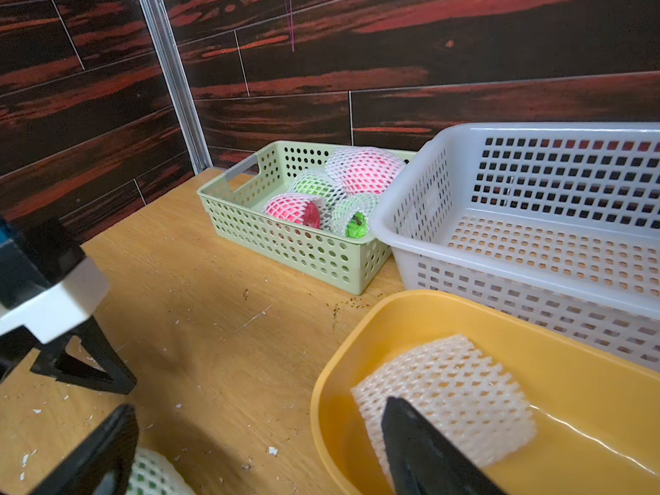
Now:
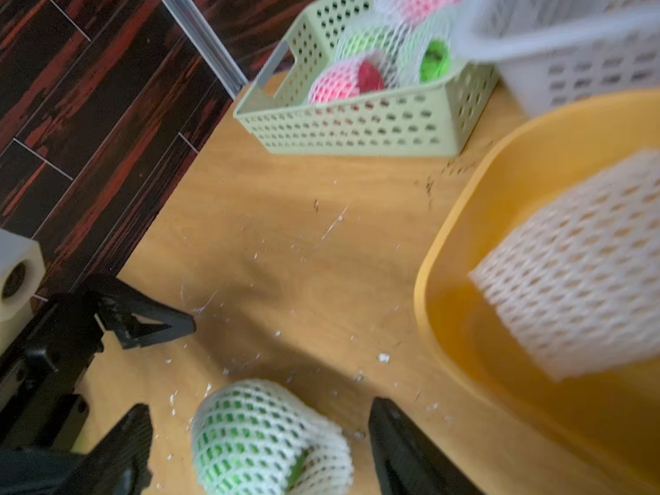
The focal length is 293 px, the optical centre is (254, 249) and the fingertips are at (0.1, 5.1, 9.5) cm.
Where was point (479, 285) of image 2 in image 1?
[357, 400]
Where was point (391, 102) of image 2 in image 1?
[323, 240]
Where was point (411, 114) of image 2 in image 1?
[334, 254]
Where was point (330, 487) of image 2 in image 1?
out of view
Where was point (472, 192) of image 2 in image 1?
[365, 326]
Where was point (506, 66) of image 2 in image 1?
[396, 250]
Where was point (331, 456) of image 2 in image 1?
out of view
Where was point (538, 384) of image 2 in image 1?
[383, 493]
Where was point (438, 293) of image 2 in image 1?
[329, 399]
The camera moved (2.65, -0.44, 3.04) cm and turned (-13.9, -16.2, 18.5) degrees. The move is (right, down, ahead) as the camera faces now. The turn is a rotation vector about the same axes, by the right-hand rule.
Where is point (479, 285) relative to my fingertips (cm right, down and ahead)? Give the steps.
Match in image 1: (357, 400)
Lens distortion: small
With the camera's turn undone = (357, 400) rotated by (13.9, 16.2, -18.5) degrees = (486, 281)
Shift in x = 486 - 479 = 7 px, too small to triangulate
Estimated depth ~ 18.3 cm
Right of the camera ~ 14.0 cm
Down from the camera ~ 2.1 cm
Offset = (right, down, depth) - fingertips = (14.0, 2.1, 18.3) - (0.1, 5.1, 9.5) = (13.9, -3.0, 8.8) cm
Between the fingers? no
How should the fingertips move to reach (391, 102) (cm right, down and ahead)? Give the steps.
Match in image 1: (323, 240)
Lens distortion: small, but non-square pixels can throw off triangulation
Estimated depth ~ 24.9 cm
Right of the camera ~ 11.6 cm
Down from the camera ~ -11.6 cm
Offset = (right, down, depth) - fingertips = (11.6, -11.6, 24.9) - (0.1, 5.1, 9.5) = (11.5, -16.7, 15.4) cm
Between the fingers? no
